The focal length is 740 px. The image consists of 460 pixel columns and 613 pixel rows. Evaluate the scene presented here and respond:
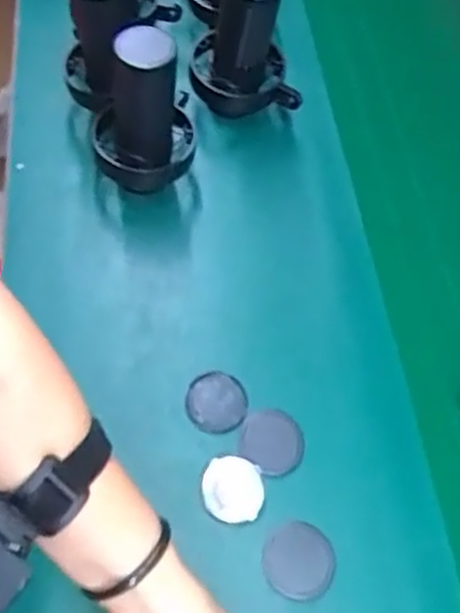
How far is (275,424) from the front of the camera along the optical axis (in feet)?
2.026

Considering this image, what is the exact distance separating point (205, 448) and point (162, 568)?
17.1cm

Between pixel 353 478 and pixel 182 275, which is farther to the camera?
pixel 182 275

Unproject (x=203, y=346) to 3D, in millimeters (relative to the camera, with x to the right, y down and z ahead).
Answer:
(-24, 33, 651)

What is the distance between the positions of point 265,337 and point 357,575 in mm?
197

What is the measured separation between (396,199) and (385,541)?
631mm

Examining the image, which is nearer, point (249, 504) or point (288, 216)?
point (249, 504)

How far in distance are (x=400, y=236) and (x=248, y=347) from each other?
0.557m

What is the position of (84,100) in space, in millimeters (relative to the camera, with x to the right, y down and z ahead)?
(-144, -203, 704)

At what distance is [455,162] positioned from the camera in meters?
1.048

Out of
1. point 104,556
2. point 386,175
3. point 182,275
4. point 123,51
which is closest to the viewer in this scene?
point 104,556

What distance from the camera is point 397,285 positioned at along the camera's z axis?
117.3 centimetres

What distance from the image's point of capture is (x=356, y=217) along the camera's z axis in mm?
704

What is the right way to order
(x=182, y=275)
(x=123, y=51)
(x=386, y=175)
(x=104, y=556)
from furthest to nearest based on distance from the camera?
(x=386, y=175) > (x=182, y=275) > (x=123, y=51) > (x=104, y=556)

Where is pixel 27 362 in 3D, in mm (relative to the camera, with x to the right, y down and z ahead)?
(-109, 29, 396)

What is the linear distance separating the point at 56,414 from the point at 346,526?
10.59 inches

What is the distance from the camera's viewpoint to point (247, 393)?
63.1 centimetres

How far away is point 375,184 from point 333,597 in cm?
67.4

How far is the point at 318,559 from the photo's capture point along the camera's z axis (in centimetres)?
57.5

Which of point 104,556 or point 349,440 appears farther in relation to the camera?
point 349,440

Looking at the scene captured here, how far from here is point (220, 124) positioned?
2.526 feet

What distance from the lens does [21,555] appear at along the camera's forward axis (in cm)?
42.4

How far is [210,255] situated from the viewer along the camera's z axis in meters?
0.714
